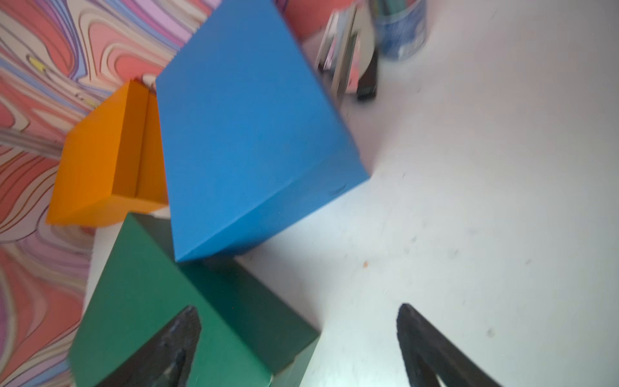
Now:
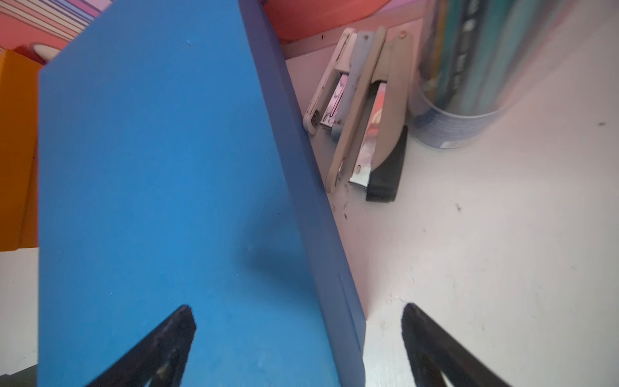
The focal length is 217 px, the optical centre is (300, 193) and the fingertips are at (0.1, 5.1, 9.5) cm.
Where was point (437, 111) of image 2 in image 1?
[388, 23]
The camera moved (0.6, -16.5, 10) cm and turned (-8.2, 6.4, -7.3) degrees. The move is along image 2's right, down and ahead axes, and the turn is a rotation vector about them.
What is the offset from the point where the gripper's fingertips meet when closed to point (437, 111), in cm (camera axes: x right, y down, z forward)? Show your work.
Match in image 1: (388, 23)
Lens distortion: small, but non-square pixels can throw off triangulation
Depth by eye: about 14.6 cm
Right of the camera: about 9.2 cm
Down from the camera: about -5.2 cm
From the fingertips = (right, down, depth) - fingertips = (9.2, -5.2, 14.6) - (0.1, 5.1, 9.5) = (9.1, -10.3, 5.1) cm
Between the fingers? no
